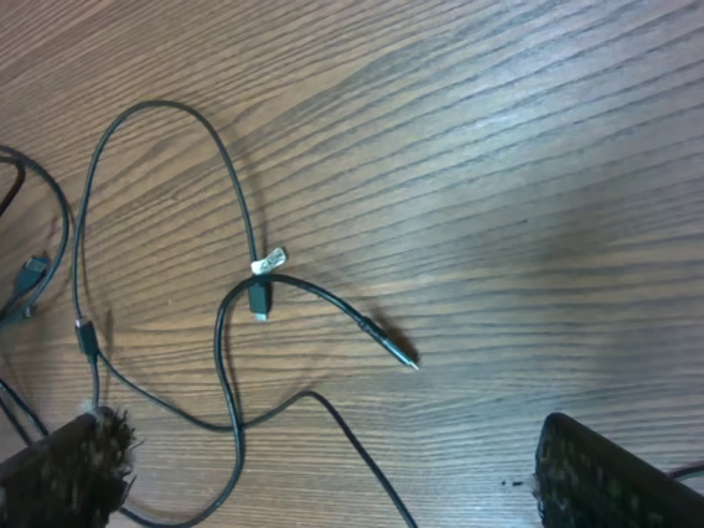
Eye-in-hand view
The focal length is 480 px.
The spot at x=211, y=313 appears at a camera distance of 32.2 centimeters.
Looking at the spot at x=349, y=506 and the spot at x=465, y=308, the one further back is the spot at x=349, y=506.
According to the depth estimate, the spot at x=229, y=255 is 30.8 centimeters from the camera.
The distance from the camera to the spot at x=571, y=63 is 22.0 centimeters.
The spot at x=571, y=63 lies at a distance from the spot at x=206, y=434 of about 32.7 centimeters.
